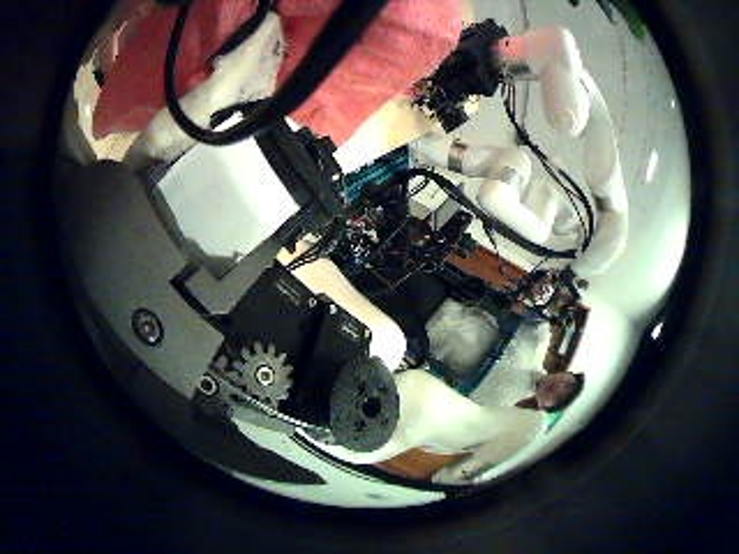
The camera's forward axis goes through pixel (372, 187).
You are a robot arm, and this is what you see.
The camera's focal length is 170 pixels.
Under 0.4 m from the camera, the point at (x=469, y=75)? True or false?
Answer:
true
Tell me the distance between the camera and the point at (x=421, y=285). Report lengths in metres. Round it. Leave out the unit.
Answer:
0.63
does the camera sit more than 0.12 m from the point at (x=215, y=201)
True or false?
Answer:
true
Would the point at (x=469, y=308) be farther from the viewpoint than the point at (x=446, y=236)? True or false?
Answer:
true
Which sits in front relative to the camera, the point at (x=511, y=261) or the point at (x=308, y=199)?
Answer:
point at (x=308, y=199)
